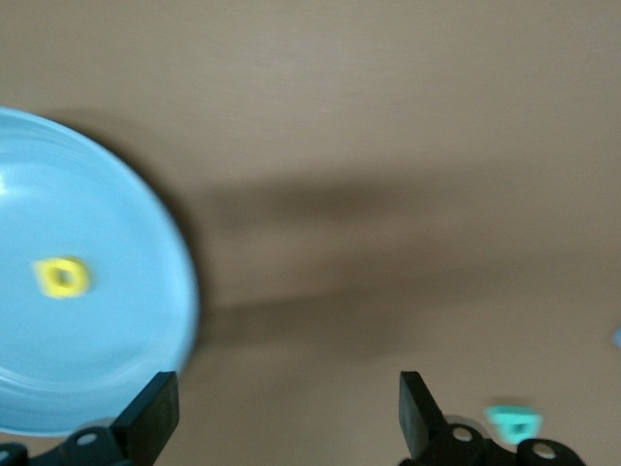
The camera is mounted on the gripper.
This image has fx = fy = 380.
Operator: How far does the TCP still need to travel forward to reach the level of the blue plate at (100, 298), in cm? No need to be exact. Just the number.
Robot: 7
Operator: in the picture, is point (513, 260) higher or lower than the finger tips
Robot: higher
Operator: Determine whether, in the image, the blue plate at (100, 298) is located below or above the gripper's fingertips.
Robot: above
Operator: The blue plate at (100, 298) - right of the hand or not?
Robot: no
